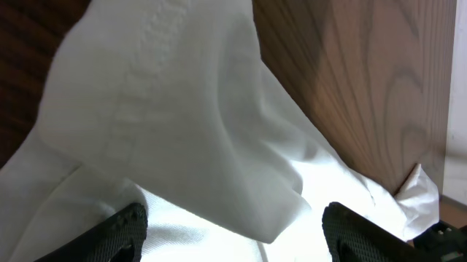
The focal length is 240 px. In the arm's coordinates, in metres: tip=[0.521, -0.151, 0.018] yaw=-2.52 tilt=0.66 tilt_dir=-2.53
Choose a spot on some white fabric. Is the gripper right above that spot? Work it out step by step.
White fabric: at (171, 116)
Spot straight below the gripper: (210, 192)
Offset right in the picture ≈ -0.012 m
Offset up in the picture ≈ 0.040 m
Picture right, in the arm's axes = (cos(yaw), sin(yaw)) = (cos(-2.52), sin(-2.52)) = (-0.813, -0.582)
Picture up, in the arm's axes = (-sin(yaw), cos(yaw)) = (0.582, -0.813)
Move = offset right × picture right + offset up × picture up = -0.012 × (-0.813, -0.582) + 0.040 × (0.582, -0.813) = (0.033, -0.026) m
Goal = tip + move = (0.521, -0.151) + (0.033, -0.026) = (0.554, -0.177) m
Length of the move = √(0.033² + (-0.026)²) = 0.042 m
Lined up (within 0.02 m)? 0.042 ≥ 0.02, so no
